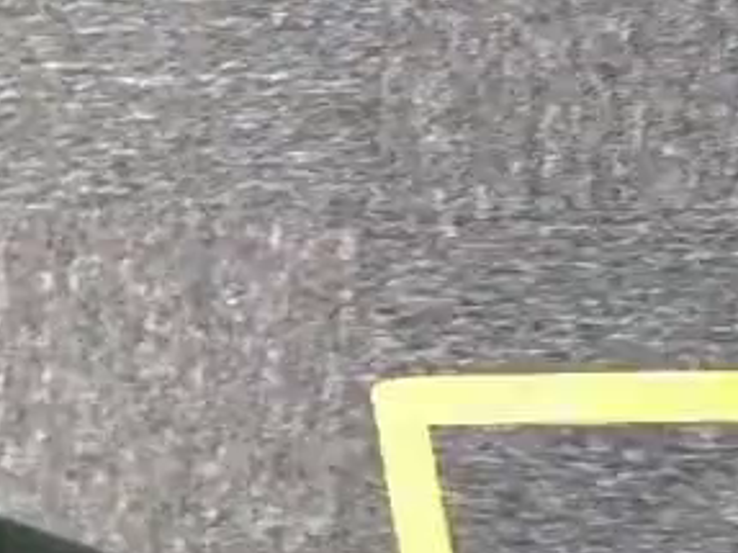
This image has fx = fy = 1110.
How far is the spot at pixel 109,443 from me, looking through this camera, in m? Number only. 0.591
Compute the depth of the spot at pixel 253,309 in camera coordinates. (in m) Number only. 0.570
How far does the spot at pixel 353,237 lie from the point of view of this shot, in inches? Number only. 21.8
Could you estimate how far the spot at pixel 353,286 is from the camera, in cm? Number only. 55.0
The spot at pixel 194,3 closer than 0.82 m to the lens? Yes.
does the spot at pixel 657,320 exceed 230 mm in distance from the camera Yes.
